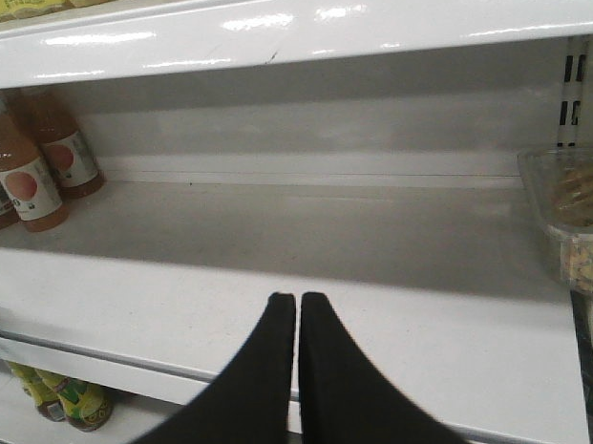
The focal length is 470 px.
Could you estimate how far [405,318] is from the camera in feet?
1.424

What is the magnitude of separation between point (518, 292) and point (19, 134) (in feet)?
2.237

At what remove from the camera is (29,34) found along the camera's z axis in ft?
0.906

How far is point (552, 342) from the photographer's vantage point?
0.381 meters

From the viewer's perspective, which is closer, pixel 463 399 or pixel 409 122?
pixel 463 399

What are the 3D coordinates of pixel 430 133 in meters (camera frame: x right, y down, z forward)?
(0.166, -0.110, 0.583)

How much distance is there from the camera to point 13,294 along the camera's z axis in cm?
59.8

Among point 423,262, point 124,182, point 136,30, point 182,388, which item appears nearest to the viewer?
point 136,30

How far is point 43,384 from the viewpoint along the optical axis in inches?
27.11

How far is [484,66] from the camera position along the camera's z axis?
1.693 feet

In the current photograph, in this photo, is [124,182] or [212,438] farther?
[124,182]

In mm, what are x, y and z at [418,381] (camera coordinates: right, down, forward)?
(96, 125, 376)

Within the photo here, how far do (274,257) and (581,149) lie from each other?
0.334 m

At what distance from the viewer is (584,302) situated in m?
0.411

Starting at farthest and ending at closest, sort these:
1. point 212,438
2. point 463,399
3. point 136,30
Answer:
point 463,399, point 136,30, point 212,438

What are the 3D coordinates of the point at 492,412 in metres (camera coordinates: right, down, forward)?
(0.139, 0.135, 0.342)

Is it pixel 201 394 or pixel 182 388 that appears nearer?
pixel 201 394

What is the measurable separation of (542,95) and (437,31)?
0.389 metres

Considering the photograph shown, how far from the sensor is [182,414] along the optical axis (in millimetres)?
68

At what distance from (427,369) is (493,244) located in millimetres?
180

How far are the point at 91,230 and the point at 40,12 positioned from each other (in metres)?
0.391

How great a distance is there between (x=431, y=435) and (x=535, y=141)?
55.6 cm

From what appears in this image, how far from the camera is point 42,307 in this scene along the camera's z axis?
0.563m
